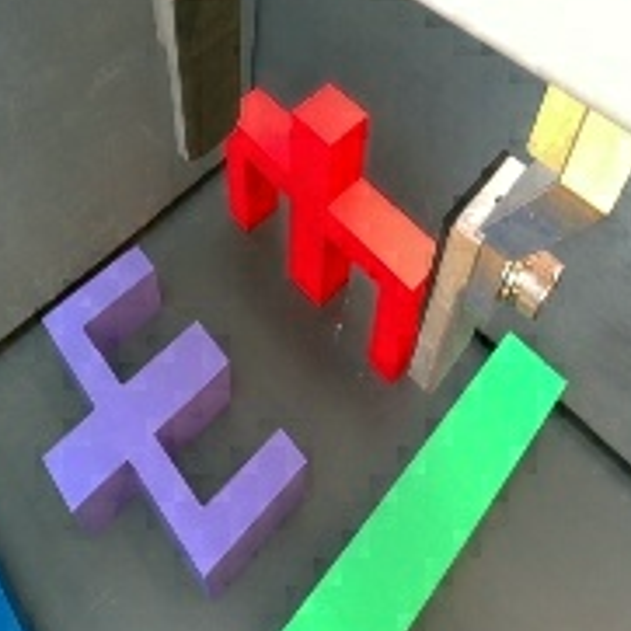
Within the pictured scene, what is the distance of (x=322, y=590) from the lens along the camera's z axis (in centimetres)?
24.0

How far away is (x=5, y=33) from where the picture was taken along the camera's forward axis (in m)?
0.325

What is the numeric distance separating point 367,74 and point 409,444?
0.664ft

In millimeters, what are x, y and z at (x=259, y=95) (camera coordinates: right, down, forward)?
(-37, -108, 361)

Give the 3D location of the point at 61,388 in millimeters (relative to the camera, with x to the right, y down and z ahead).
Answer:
(-155, 34, 321)

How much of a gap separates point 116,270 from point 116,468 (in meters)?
0.104

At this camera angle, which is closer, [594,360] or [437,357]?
[437,357]

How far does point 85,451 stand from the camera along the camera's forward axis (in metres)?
0.271

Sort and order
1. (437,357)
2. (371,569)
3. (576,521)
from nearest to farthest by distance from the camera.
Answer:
(437,357) < (371,569) < (576,521)

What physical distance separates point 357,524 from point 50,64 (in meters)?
0.287

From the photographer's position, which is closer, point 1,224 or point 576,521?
point 576,521

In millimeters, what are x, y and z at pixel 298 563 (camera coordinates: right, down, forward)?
(-9, 97, 282)

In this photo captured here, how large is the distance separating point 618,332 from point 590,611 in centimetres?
11.6

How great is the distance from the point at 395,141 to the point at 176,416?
21.6 cm

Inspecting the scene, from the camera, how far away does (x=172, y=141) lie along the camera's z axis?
0.396 metres

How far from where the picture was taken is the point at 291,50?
0.438 meters

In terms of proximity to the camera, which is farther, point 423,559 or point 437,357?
point 423,559

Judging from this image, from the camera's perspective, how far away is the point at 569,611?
280 mm

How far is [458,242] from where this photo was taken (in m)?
0.114

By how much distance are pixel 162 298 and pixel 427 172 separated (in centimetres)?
19.2

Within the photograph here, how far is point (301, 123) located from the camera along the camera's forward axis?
0.964 ft

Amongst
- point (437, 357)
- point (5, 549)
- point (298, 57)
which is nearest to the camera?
point (437, 357)

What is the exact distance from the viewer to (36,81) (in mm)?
337
